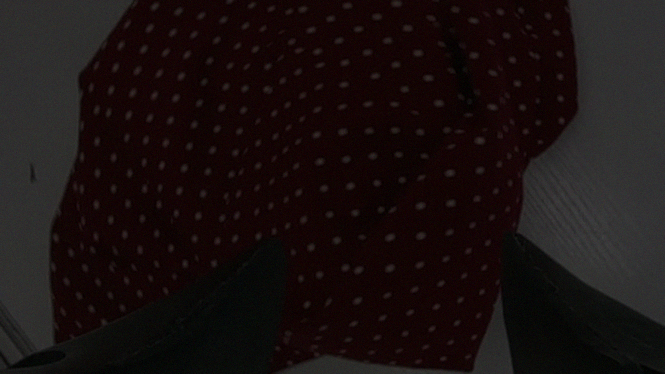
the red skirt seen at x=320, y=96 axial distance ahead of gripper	12.0 cm
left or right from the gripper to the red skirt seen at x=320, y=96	left
